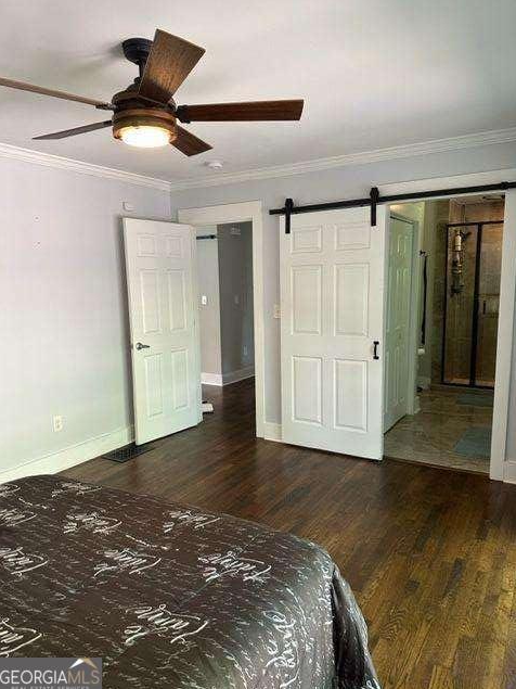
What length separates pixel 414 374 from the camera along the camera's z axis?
5261mm

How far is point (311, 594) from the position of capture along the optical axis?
1402 mm

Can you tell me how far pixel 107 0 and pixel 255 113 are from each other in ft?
2.06

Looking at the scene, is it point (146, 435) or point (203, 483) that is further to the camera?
point (146, 435)

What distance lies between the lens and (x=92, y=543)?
61.4 inches

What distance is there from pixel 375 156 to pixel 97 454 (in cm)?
338

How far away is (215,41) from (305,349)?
265 cm

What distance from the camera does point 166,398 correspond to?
15.2 feet

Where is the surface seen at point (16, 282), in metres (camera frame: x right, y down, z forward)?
(-1.76, -0.45, 3.51)

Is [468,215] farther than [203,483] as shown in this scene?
Yes

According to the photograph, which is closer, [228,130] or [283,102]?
[283,102]

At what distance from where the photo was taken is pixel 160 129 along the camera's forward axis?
1.91 metres

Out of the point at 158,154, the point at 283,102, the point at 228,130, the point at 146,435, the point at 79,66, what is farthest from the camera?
the point at 146,435

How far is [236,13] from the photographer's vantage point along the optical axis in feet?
5.77

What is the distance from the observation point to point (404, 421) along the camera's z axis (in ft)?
16.7

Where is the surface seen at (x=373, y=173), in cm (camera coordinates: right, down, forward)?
(91, -135, 380)

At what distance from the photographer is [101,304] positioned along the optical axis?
4211 millimetres

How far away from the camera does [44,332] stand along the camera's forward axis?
3731mm

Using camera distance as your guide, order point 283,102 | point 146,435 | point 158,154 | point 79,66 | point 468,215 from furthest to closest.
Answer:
point 468,215 → point 146,435 → point 158,154 → point 79,66 → point 283,102

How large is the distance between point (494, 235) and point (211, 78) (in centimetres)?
519

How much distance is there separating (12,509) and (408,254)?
4223 mm

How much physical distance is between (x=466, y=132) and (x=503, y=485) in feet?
8.20

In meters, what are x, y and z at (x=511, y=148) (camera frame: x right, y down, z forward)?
(1.73, -1.34, 3.29)
